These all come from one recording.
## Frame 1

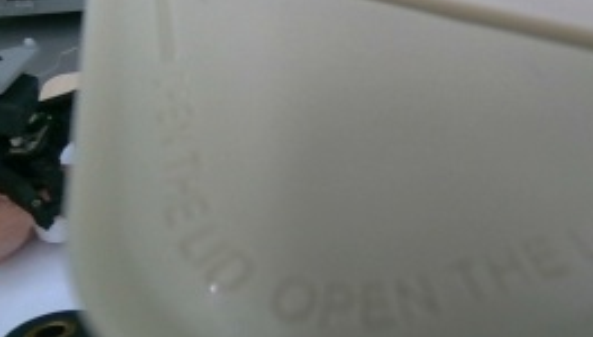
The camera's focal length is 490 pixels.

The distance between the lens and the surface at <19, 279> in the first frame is 43 cm.
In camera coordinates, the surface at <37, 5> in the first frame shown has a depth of 179 cm.
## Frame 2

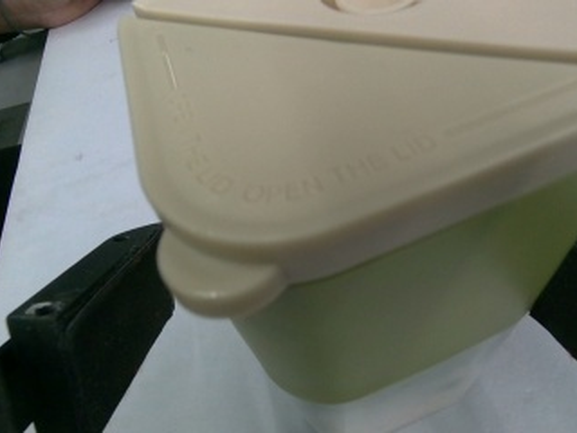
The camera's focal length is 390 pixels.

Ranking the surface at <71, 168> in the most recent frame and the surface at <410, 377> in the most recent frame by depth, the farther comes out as the surface at <71, 168> in the most recent frame.
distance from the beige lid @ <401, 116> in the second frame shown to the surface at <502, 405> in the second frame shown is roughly 13 cm
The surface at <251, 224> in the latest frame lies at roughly 3 cm from the camera.
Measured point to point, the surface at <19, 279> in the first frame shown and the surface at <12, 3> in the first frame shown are 167 cm apart.
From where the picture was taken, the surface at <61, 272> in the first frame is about 44 cm away.
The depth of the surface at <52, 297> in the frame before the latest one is 42 cm.
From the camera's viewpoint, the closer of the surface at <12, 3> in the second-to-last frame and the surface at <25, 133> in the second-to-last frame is the surface at <25, 133> in the second-to-last frame.
